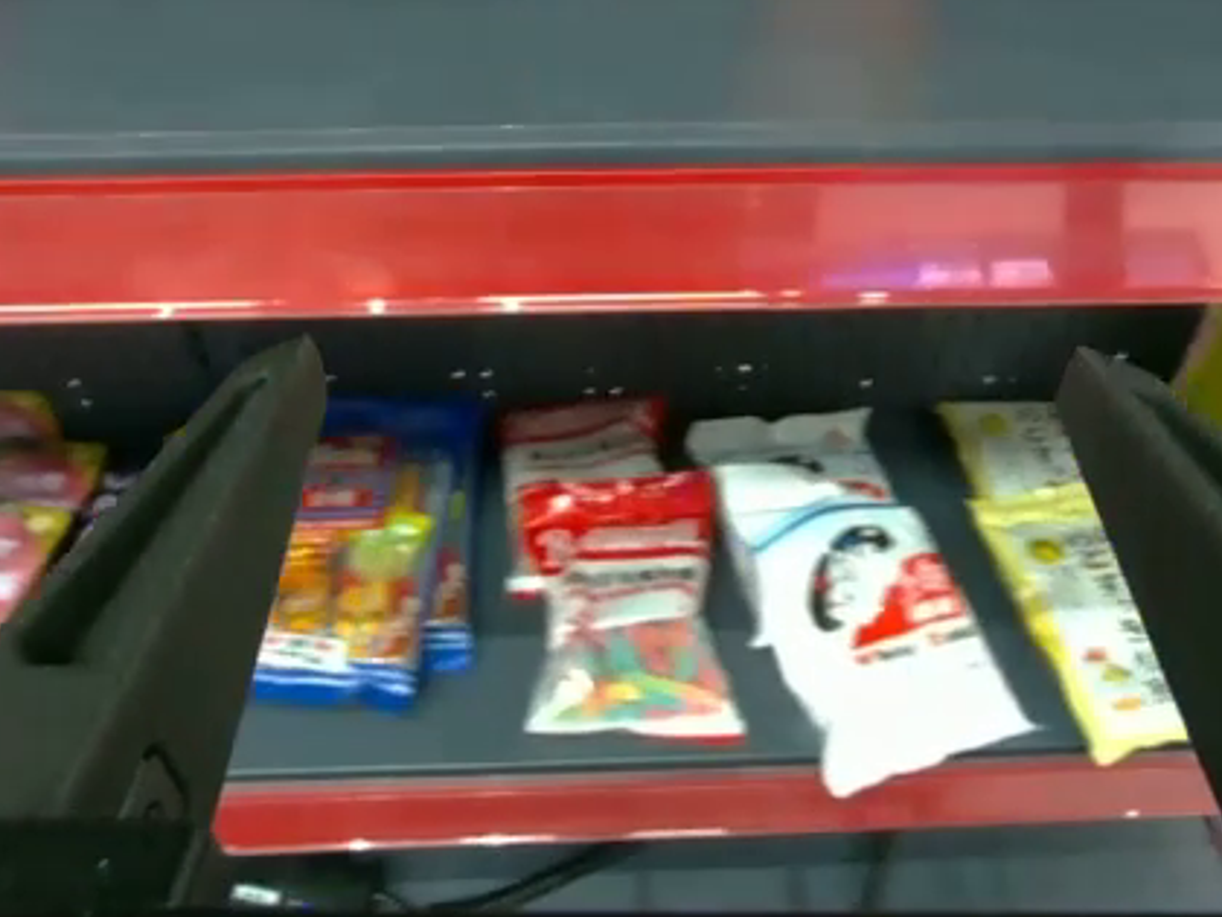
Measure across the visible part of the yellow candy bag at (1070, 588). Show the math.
Actual size ≈ 16.7 cm
Opposite edges: (1027, 500), (1147, 746)
Apparent size = √((1147 − 1027)² + (746 − 500)²) = 274 px
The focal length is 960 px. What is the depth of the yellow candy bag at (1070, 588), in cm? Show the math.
Distance from the camera = focal length × actual size ÷ apparent size = 960 × 16.7 ÷ 274 = 58.5 cm
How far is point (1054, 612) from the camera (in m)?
0.58
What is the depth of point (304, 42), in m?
0.31
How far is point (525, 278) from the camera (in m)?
0.26
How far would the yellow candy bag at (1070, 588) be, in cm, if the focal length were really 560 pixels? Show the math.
Distance from the camera = focal length × actual size ÷ apparent size = 560 × 16.7 ÷ 274 = 34.1 cm
